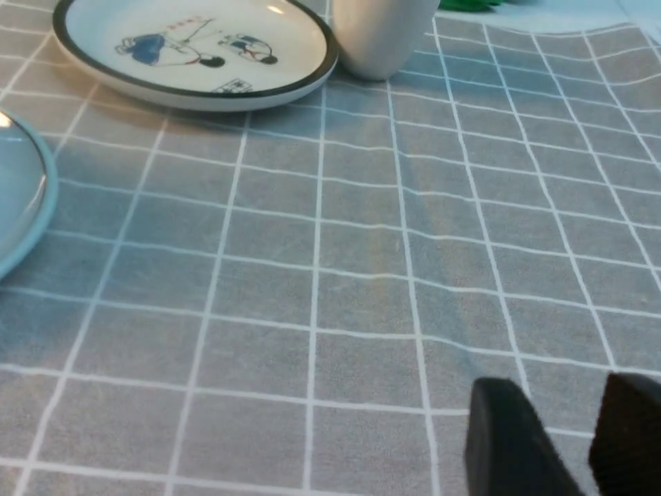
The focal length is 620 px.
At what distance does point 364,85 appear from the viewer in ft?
1.500

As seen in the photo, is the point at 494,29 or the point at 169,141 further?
the point at 494,29

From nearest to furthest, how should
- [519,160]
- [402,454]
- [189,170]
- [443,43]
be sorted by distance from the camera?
[402,454], [189,170], [519,160], [443,43]

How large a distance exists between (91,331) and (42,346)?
0.019 metres

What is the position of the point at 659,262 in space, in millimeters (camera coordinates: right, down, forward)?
(190, 9, 362)

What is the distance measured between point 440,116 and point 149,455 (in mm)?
311

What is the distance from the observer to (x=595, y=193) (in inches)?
15.90

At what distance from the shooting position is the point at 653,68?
0.561 meters

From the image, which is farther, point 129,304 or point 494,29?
point 494,29

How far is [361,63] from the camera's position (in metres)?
0.448

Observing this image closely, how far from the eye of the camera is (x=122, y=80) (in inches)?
14.53

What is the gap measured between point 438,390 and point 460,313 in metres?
0.050

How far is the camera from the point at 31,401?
0.764 ft

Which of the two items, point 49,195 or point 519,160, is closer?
point 49,195

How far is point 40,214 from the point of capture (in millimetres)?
284

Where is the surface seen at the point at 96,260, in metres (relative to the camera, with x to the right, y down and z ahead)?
(-0.108, 0.006, 0.290)

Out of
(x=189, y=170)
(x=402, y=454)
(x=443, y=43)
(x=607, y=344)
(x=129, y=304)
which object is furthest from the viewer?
(x=443, y=43)

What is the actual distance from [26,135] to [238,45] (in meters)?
0.185

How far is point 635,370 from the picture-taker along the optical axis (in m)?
0.295

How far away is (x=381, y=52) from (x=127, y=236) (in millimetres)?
230

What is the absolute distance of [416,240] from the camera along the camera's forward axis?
33.9 cm

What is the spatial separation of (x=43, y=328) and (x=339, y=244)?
14.5 cm

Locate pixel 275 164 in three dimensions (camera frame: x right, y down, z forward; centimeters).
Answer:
(-3.3, -4.9, 36.8)
